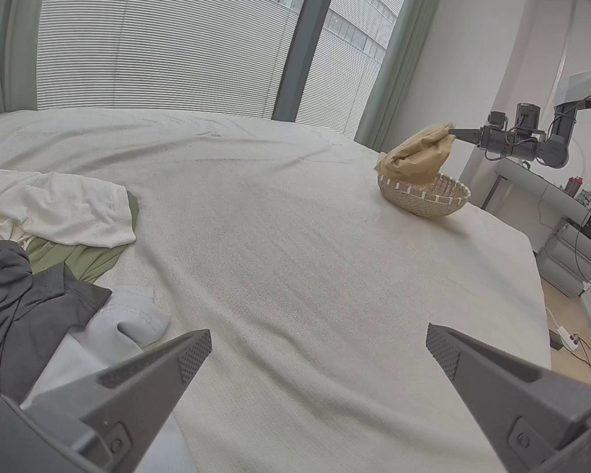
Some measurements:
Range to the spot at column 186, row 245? Approximately 275 mm.
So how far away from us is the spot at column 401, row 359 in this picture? Approximately 217 mm.
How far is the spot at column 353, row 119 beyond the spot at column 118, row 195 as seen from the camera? Approximately 1435 mm.
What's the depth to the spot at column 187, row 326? Approximately 196 mm.
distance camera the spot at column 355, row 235 Approximately 398 mm.
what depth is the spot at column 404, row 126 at Approximately 1768 mm.
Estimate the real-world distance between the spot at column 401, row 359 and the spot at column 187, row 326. Approximately 217 mm.
